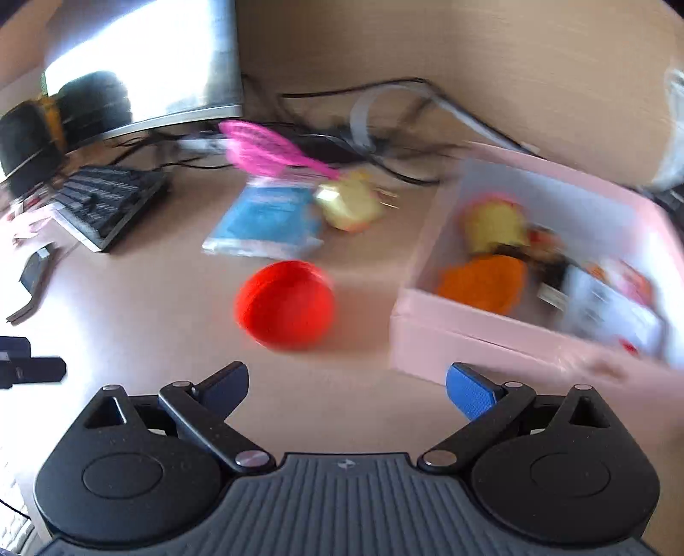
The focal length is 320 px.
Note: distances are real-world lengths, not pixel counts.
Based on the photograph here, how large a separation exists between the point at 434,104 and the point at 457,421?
33.9cm

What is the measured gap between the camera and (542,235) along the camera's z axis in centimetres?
20.5

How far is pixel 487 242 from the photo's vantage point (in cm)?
19.5

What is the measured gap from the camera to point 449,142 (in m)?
0.351

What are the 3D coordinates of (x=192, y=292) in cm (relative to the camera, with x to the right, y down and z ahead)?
(-12.6, 0.1, 24.2)

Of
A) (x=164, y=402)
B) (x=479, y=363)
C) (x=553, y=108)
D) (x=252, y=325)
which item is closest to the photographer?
(x=164, y=402)

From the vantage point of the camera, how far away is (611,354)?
10.0cm

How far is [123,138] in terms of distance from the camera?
0.539 metres

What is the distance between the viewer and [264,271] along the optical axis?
0.197m

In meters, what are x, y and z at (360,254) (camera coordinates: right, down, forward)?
(0.012, -0.029, 0.251)

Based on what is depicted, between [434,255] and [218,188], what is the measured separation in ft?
1.000

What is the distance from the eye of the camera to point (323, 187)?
25.1 cm

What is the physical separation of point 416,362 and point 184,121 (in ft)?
1.330

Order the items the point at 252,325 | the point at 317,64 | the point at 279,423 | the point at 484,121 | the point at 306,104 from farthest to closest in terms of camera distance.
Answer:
the point at 306,104 > the point at 317,64 > the point at 484,121 > the point at 252,325 > the point at 279,423

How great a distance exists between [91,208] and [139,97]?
7.60 inches

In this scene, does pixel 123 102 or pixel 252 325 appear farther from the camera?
pixel 123 102

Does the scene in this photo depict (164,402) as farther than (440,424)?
No

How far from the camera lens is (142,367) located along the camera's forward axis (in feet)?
0.641

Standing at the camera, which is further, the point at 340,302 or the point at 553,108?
the point at 553,108

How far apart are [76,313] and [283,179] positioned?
0.835 ft

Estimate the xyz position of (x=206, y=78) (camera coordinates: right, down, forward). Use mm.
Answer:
(-162, -248, 285)

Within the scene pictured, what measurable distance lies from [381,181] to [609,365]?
0.920 feet

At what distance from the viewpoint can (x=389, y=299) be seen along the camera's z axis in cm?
21.8
